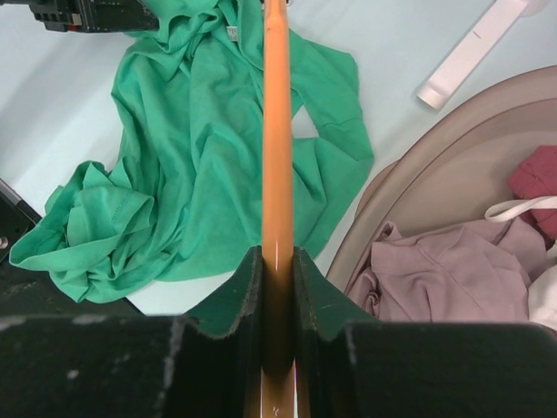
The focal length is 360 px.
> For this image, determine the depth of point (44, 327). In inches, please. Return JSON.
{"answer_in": 1.4}
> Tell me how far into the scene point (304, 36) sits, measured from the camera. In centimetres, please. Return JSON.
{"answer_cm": 43.1}
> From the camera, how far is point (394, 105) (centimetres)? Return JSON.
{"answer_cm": 39.7}
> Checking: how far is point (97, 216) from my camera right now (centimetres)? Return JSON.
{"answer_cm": 32.3}
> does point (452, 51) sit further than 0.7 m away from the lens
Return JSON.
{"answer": false}
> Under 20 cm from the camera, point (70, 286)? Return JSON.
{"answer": false}
